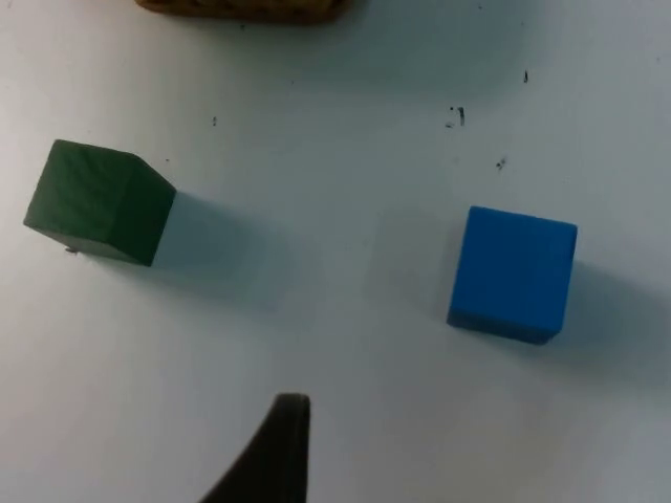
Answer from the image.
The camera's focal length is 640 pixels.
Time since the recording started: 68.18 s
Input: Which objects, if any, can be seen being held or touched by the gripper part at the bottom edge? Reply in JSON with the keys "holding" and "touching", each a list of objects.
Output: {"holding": [], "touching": []}
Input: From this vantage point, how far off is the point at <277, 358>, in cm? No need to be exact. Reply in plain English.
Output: Its depth is about 34 centimetres.
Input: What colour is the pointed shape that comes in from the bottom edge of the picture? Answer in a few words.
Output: Black or very dark
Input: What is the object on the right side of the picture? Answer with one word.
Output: Cube
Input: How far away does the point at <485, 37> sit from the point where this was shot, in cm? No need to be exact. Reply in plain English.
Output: Close to 38 centimetres.
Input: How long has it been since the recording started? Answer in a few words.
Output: 68.18 s
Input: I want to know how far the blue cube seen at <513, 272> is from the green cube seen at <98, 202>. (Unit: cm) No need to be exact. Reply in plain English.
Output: Around 21 centimetres, point to point.
